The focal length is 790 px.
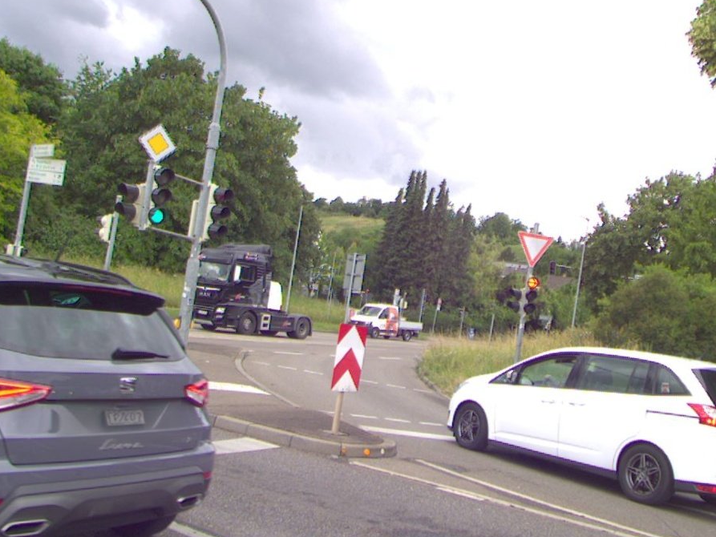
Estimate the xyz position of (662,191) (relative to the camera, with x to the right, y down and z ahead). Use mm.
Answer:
(17164, -4110, 43934)

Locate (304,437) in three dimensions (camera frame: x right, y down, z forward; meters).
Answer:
(-0.58, 1.77, 8.58)

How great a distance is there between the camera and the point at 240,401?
4.30m

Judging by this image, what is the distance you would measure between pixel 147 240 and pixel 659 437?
167 ft

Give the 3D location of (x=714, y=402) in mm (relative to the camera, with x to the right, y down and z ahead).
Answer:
(3765, 1358, 8100)

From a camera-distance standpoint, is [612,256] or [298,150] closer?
[612,256]

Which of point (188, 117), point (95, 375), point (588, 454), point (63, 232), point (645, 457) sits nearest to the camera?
point (95, 375)

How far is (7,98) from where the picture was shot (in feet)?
177

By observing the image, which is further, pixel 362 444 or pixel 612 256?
pixel 612 256

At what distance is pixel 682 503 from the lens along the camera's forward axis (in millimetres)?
8873

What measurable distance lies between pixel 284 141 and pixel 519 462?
53231 mm

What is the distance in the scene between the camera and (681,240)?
34332 mm

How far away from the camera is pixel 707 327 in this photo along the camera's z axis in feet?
83.3

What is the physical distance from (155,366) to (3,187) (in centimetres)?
4916

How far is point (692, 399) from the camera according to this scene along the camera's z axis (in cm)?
829

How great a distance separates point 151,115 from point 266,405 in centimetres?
4899

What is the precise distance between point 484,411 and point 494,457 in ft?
2.02

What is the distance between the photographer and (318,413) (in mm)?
10824

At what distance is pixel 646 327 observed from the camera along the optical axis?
2554cm

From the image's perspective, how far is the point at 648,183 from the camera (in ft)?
151

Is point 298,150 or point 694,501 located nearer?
point 694,501

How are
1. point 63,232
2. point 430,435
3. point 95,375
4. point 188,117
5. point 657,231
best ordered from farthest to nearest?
point 188,117 > point 63,232 > point 657,231 > point 430,435 > point 95,375

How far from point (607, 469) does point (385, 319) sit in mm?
44723
